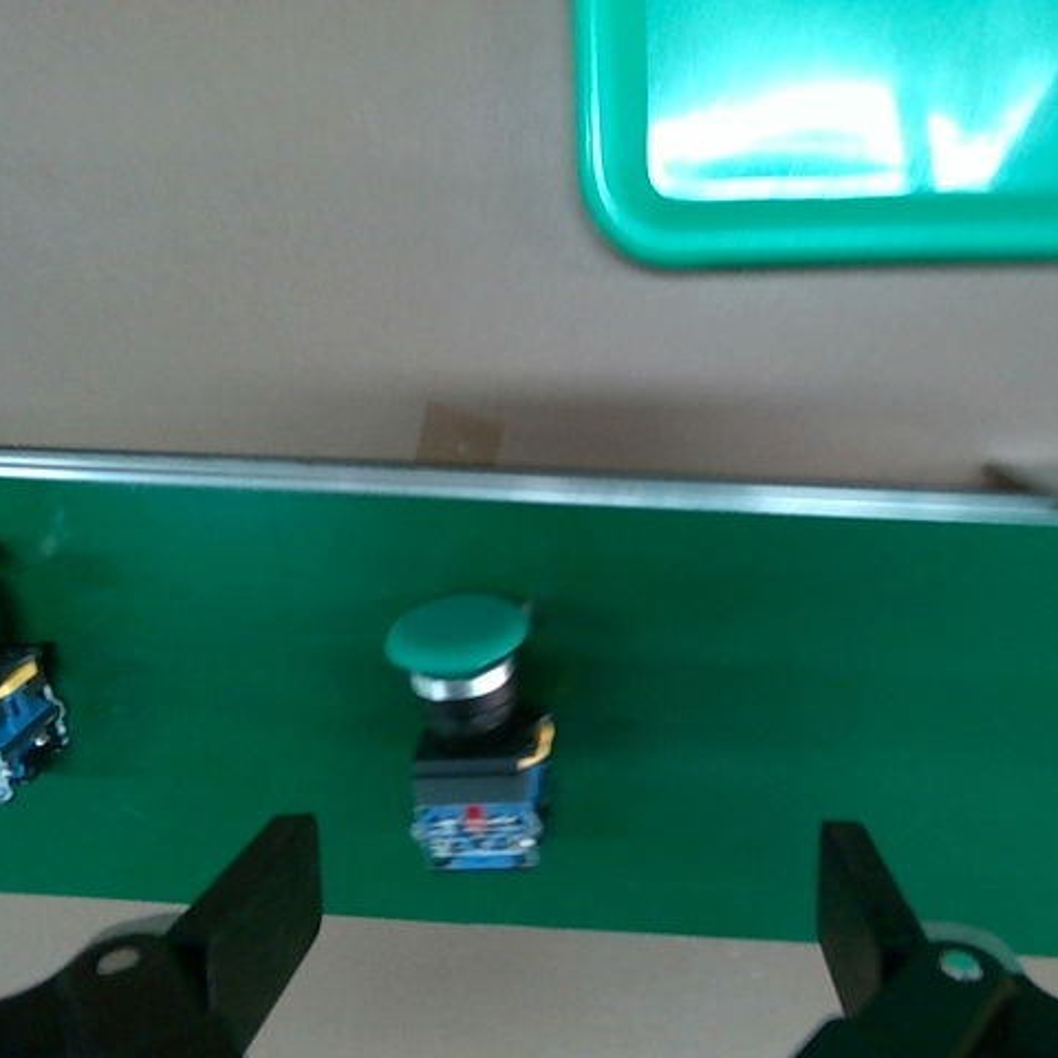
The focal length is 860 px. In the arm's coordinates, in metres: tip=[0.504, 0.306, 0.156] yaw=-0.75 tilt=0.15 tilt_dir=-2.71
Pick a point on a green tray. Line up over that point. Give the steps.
Green tray: pixel (757, 131)
Going straight down, the gripper lands at: (611, 657)
Error right in the image ≈ 0.044 m
Error up in the image ≈ 0.155 m
Image right, in the arm's axes = (cos(yaw), sin(yaw)) = (cos(-0.75), sin(-0.75)) = (0.732, -0.682)
Image up, in the arm's axes = (-sin(yaw), cos(yaw)) = (0.682, 0.732)
Move = error right × image right + error up × image up = 0.044 × (0.732, -0.682) + 0.155 × (0.682, 0.732) = (0.138, 0.083) m
New position = tip + move = (0.504, 0.306) + (0.138, 0.083) = (0.642, 0.389) m
Length of the move = √(0.138² + 0.083²) = 0.161 m
Lined up to begin with (within 0.02 m)? 0.161 ≥ 0.02, so no
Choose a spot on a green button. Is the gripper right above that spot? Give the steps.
Green button: pixel (455, 638)
Going straight down, the gripper lands at: (611, 657)
Error right in the image ≈ -0.041 m
Error up in the image ≈ 0.012 m
Image right, in the arm's axes = (cos(yaw), sin(yaw)) = (cos(-0.75), sin(-0.75)) = (0.732, -0.682)
Image up, in the arm's axes = (-sin(yaw), cos(yaw)) = (0.682, 0.732)
Move = error right × image right + error up × image up = -0.041 × (0.732, -0.682) + 0.012 × (0.682, 0.732) = (-0.022, 0.037) m
New position = tip + move = (0.504, 0.306) + (-0.022, 0.037) = (0.482, 0.343) m
Length of the move = √((-0.022)² + 0.037²) = 0.043 m
Lined up (within 0.02 m)? 0.043 ≥ 0.02, so no
